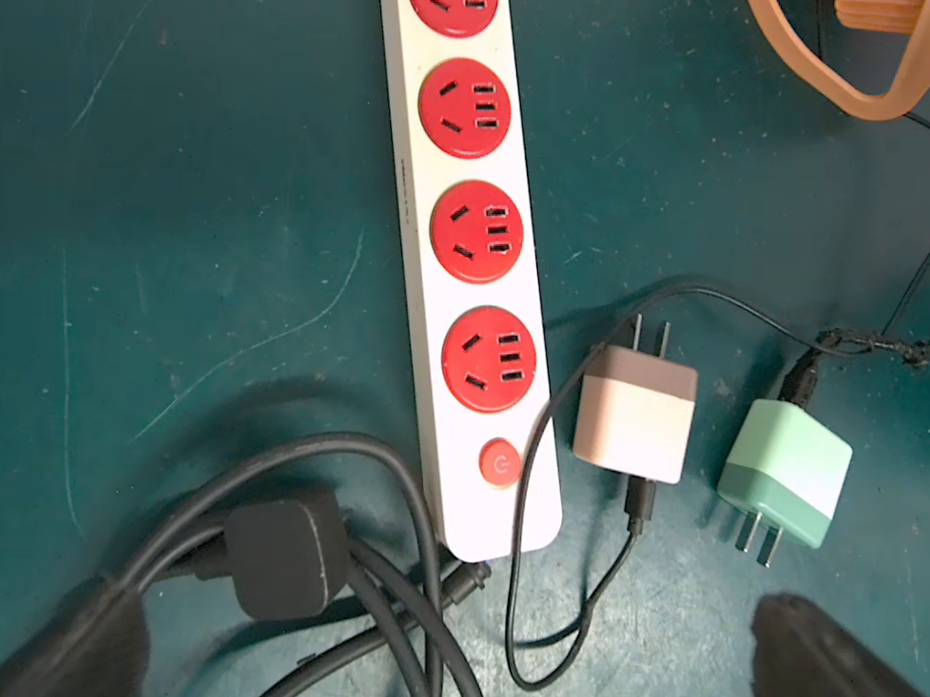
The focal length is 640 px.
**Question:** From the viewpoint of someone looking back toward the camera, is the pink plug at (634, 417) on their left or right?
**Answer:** Left.

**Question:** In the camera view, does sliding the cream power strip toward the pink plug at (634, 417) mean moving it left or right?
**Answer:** Right.

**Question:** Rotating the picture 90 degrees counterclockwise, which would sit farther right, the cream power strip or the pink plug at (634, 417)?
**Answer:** The pink plug.

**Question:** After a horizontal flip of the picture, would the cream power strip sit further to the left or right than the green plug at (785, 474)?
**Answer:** Right.

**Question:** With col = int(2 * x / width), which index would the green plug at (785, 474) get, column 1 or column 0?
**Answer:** Column 1.

